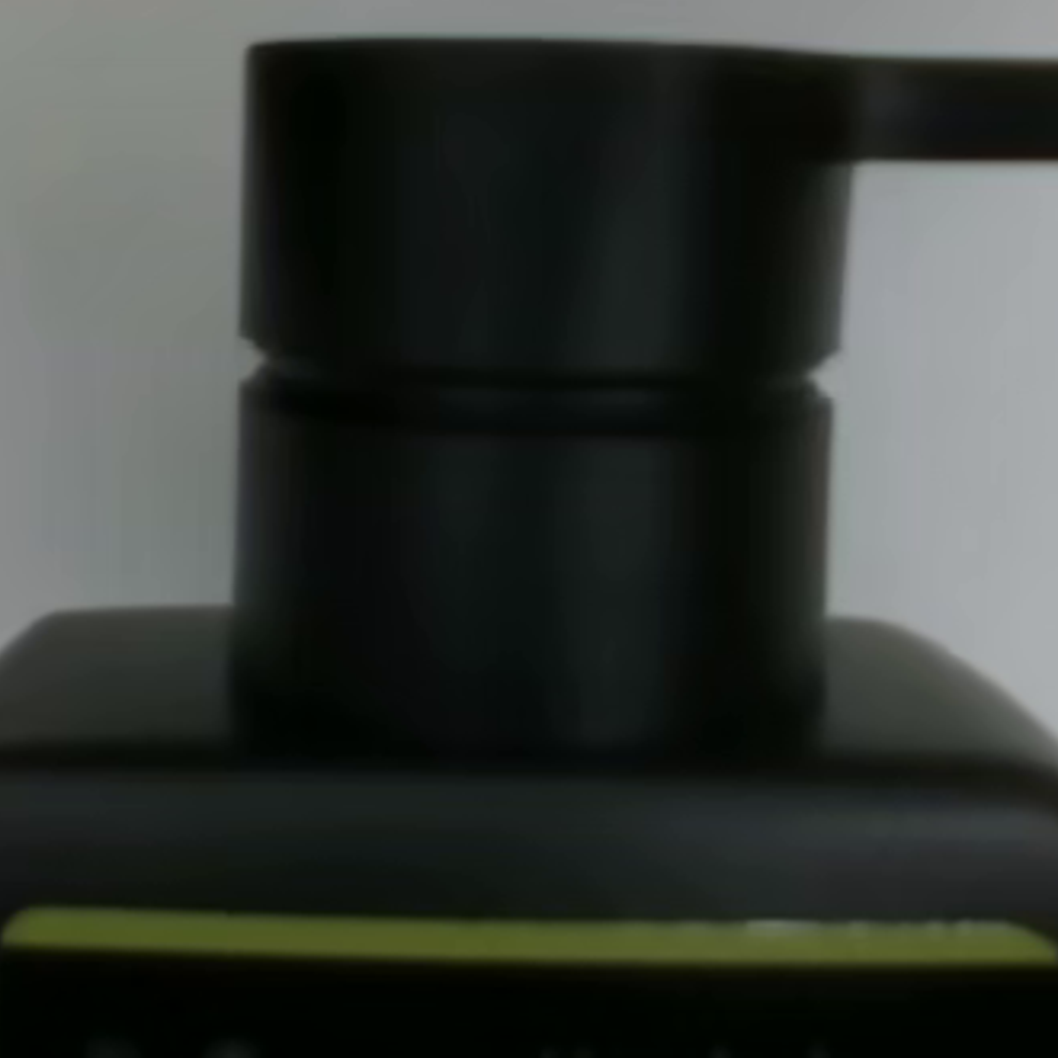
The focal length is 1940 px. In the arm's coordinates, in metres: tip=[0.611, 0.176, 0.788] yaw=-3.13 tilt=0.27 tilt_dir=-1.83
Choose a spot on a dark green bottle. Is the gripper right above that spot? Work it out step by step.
Dark green bottle: at (514, 892)
Spot straight below the gripper: (509, 988)
Error right in the image ~ -0.003 m
Error up in the image ~ 0.017 m
Image right, in the arm's axes = (cos(yaw), sin(yaw)) = (cos(-3.13), sin(-3.13)) = (-1.000, -0.012)
Image up, in the arm's axes = (-sin(yaw), cos(yaw)) = (0.012, -1.000)
Move = error right * image right + error up * image up = -0.003 * (-1.000, -0.012) + 0.017 * (0.012, -1.000) = (0.003, -0.017) m
New position = tip + move = (0.611, 0.176) + (0.003, -0.017) = (0.614, 0.159) m
Length of the move = sqrt(0.003**2 + (-0.017)**2) = 0.017 m
Lined up (within 0.02 m)? 0.017 < 0.02, so yes
